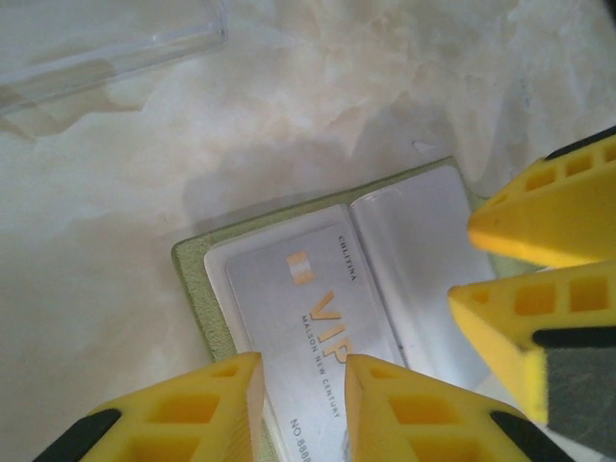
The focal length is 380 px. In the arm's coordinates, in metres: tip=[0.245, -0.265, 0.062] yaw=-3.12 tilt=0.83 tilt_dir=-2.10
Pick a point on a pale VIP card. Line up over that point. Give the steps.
Pale VIP card: at (318, 290)
Spot straight below the gripper: (236, 356)
Offset right in the picture ≈ 0.027 m
Offset up in the picture ≈ 0.024 m
Picture right, in the arm's axes = (cos(yaw), sin(yaw)) = (cos(-3.12), sin(-3.12)) = (-1.000, -0.022)
Picture up, in the arm's axes = (-sin(yaw), cos(yaw)) = (0.022, -1.000)
Move = offset right · picture right + offset up · picture up = 0.027 · (-1.000, -0.022) + 0.024 · (0.022, -1.000) = (-0.026, -0.025) m
Goal = tip + move = (0.245, -0.265) + (-0.026, -0.025) = (0.219, -0.290) m
Length of the move = √((-0.026)² + (-0.025)²) = 0.036 m
Already lined up (within 0.02 m)? 0.036 ≥ 0.02, so no
